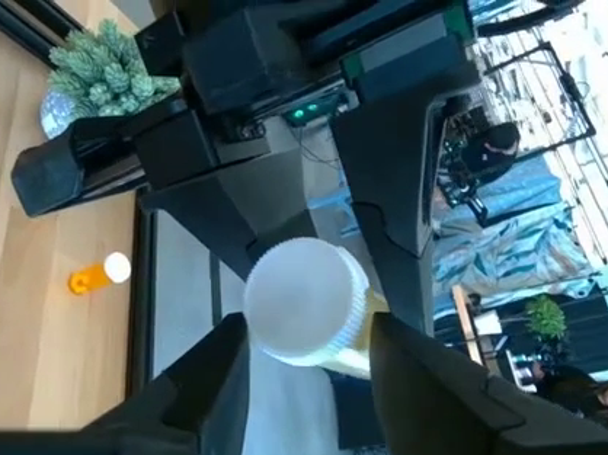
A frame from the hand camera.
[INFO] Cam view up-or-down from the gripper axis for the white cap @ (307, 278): up
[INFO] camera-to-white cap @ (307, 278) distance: 10 cm
